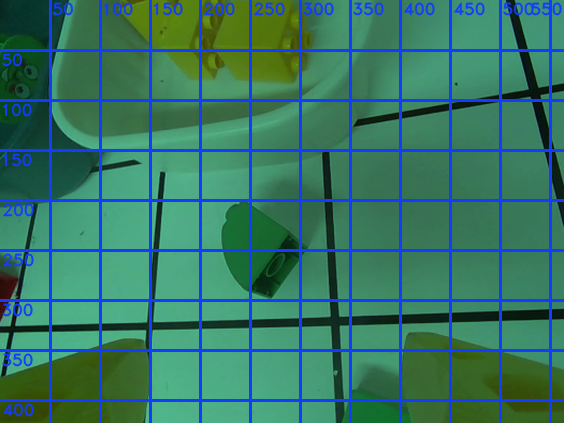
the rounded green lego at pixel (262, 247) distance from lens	18.4 centimetres
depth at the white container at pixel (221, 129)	17.0 centimetres
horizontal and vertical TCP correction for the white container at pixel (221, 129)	Left: 1.9 centimetres, up: 2.3 centimetres
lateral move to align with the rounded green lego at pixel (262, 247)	Left: 0.3 centimetres
